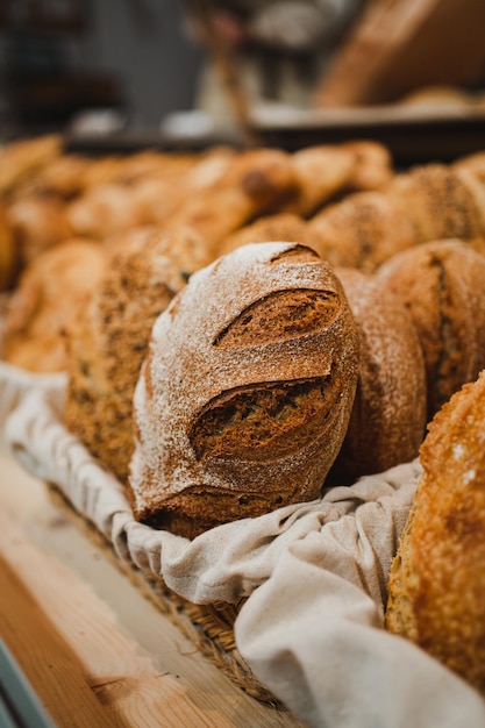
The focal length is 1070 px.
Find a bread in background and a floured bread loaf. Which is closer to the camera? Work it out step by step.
Bread in background: pixel (123, 336), depth ≈ 92.0 cm
Floured bread loaf: pixel (244, 390), depth ≈ 74.6 cm
Comparison: 74.6 < 92.0
Closer: floured bread loaf
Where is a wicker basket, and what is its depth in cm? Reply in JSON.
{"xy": [182, 611], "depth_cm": 81.0}
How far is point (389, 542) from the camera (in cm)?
73.1
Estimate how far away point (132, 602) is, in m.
0.904
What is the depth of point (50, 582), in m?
0.938
